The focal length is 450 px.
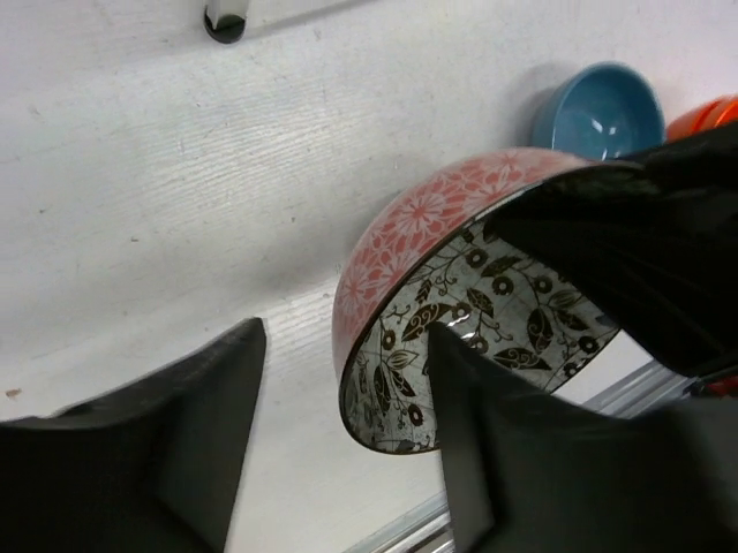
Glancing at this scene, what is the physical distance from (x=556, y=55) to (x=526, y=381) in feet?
1.156

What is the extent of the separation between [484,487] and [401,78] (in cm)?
29.2

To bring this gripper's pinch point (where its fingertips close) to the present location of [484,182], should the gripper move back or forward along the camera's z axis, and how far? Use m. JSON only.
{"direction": "back", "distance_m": 0.041}

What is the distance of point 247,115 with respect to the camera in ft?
0.906

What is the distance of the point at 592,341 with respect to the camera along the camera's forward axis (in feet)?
0.568

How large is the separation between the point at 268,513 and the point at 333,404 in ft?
0.283

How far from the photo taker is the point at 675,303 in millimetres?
138

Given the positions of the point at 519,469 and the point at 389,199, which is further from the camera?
the point at 389,199

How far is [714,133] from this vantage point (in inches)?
4.85

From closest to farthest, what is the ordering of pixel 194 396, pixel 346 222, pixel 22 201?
pixel 194 396, pixel 22 201, pixel 346 222

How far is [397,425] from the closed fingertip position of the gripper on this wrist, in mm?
40

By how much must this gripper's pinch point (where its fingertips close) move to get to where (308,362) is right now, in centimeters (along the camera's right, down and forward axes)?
(-3.0, 3.9, 15.9)

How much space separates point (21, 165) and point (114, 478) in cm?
24.6

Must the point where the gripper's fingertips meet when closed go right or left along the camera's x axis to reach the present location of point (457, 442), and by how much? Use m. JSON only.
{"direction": "right", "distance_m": 0.026}

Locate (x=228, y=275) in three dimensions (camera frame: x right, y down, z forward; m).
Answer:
(-0.082, -0.003, 0.283)

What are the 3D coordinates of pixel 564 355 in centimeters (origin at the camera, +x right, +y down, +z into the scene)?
(8.1, 2.9, 17.8)

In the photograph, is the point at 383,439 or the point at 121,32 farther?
the point at 121,32

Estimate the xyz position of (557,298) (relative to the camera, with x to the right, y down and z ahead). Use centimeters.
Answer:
(7.8, 0.7, 17.8)

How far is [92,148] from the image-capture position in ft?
0.814

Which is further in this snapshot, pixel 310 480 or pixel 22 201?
pixel 310 480

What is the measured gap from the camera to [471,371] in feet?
0.321

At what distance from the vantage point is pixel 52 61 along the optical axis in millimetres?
237

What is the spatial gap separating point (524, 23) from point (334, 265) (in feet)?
0.776

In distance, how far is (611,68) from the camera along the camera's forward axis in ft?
1.060

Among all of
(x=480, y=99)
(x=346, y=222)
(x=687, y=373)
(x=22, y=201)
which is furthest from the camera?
(x=480, y=99)

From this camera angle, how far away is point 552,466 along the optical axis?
51 mm

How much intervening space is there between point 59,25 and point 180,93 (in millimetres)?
65
